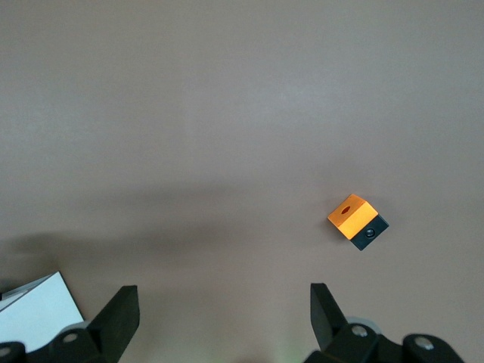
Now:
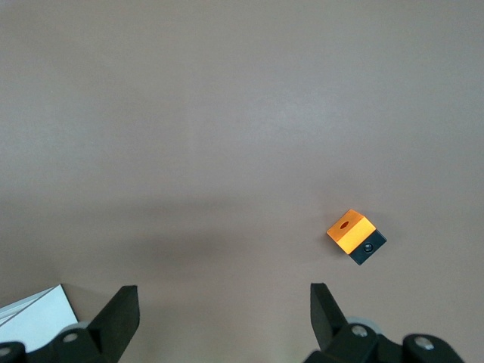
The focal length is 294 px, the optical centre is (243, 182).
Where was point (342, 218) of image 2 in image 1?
[343, 203]
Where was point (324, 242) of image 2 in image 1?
[324, 227]
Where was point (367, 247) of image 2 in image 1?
[369, 232]
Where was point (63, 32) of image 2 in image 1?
[53, 11]
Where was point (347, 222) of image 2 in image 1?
[348, 207]
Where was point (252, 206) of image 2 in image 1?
[251, 191]
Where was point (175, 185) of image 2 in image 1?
[173, 170]
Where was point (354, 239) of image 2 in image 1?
[355, 224]
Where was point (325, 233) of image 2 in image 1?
[326, 218]
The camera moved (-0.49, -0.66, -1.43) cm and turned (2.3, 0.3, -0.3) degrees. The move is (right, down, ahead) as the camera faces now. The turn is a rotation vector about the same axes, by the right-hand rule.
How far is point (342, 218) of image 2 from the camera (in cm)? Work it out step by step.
Same point in image 1: (343, 203)
Lens distortion: small
Corrected for the turn = (343, 203) rotated by (-2.3, -0.3, 0.3) degrees = (342, 215)
Parallax in y = 215 - 218 = -3 px, too small to triangulate
Estimated depth: about 60.5 cm
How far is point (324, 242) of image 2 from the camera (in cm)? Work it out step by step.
Same point in image 1: (324, 227)
Lens distortion: small
Corrected for the turn = (324, 227) rotated by (-2.3, -0.3, 0.3) degrees = (323, 240)
Parallax in y = 240 - 242 = -2 px, too small to triangulate
Estimated depth: about 61.7 cm
